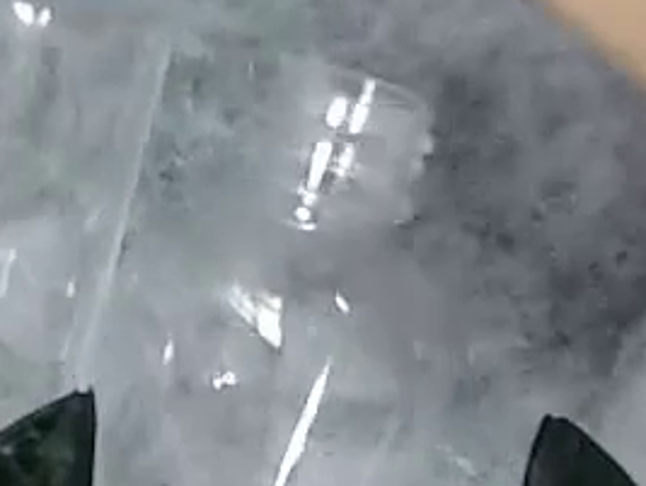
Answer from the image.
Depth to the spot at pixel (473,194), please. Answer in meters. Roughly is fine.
0.16 meters

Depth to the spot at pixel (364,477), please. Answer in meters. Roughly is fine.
0.18 meters

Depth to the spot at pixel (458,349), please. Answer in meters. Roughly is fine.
0.17 meters

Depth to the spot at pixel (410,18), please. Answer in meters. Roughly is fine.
0.15 meters

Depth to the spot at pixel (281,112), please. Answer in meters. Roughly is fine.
0.15 meters

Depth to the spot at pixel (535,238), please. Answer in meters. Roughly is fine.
0.16 meters

